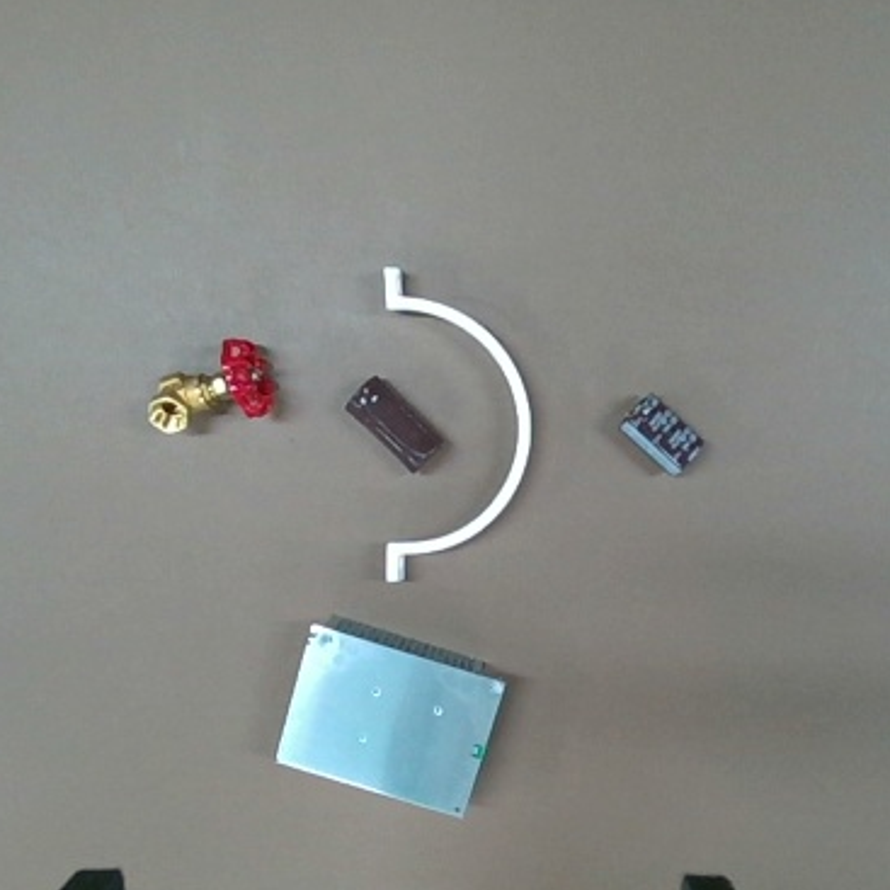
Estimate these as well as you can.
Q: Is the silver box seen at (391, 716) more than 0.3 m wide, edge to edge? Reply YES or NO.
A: NO
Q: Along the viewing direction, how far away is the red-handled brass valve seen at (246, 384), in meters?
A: Maybe 0.574 m.
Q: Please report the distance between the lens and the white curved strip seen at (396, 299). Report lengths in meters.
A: The camera is 0.585 m from the white curved strip seen at (396, 299).
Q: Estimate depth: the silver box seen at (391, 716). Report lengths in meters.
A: The depth is 0.611 m.
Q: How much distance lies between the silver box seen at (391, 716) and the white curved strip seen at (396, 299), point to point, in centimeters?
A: It's about 26.5 cm.
